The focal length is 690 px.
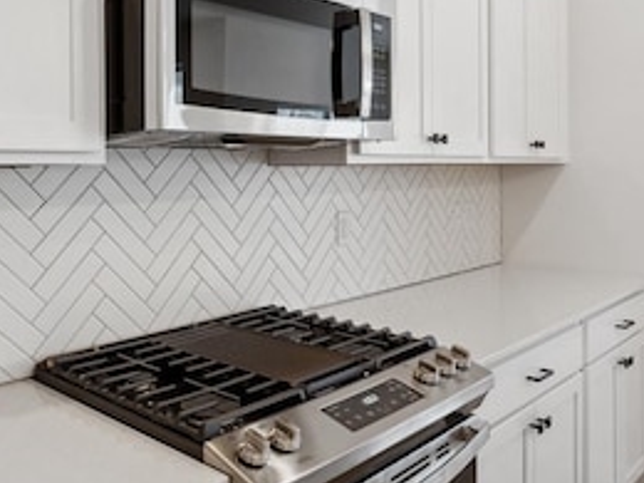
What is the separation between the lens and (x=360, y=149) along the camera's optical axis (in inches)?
74.5

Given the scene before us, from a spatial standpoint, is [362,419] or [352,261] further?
[352,261]

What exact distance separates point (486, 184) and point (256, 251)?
1.57 metres

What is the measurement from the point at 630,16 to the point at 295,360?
228 cm

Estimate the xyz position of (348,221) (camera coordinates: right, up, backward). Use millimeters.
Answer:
(78, 76, -2387)

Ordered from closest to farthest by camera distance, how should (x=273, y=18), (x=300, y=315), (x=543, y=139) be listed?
(x=273, y=18) < (x=300, y=315) < (x=543, y=139)

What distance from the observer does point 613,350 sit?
258cm

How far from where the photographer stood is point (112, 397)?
4.16 ft

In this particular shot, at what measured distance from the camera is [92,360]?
1.47 meters

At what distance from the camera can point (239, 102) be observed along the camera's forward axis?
1.38m

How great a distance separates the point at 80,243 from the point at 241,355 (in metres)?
0.45

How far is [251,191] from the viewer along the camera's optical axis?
6.56 ft

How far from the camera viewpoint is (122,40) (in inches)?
49.3

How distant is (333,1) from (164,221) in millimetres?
690

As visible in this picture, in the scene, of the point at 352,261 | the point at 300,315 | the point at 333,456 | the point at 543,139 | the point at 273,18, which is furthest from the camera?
the point at 543,139

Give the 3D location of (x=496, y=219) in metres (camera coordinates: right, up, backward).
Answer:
(0.80, 0.12, -3.36)

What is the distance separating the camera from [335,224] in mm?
2328

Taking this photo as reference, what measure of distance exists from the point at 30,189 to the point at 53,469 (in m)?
0.64

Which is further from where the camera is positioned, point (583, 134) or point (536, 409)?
point (583, 134)

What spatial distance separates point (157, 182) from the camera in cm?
171

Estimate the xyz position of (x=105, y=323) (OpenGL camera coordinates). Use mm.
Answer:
(-520, -191, -1604)

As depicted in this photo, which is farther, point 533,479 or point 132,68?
point 533,479

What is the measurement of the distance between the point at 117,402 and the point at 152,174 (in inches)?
25.3
